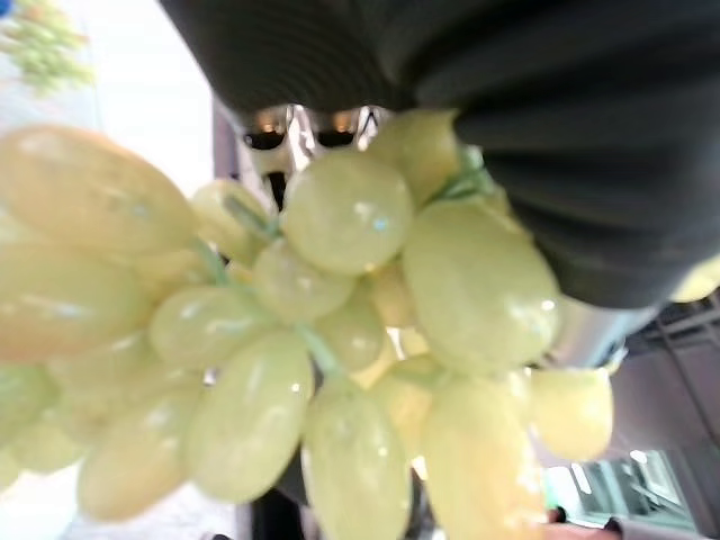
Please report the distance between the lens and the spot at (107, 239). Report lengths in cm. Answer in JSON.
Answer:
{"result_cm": 8.0}
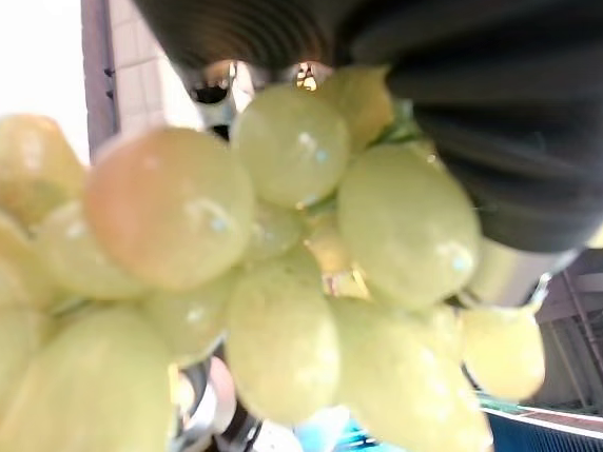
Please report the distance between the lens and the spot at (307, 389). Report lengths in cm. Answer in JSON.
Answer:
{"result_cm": 6.9}
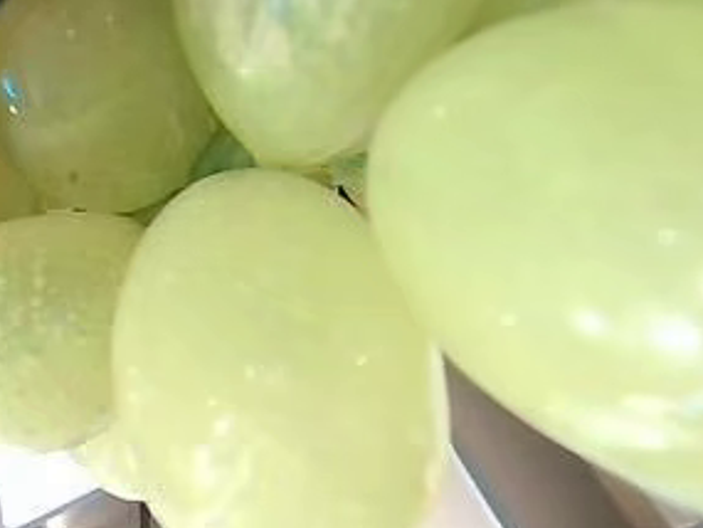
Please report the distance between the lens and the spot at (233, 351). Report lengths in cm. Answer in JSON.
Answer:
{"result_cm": 7.7}
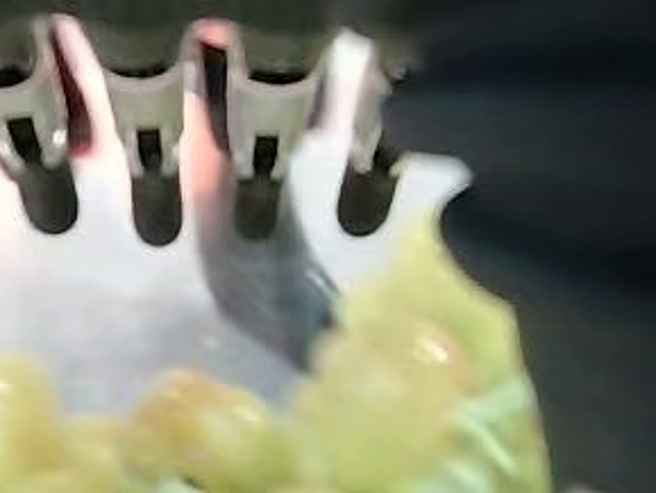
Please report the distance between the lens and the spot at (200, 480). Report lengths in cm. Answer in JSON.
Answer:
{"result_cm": 11.7}
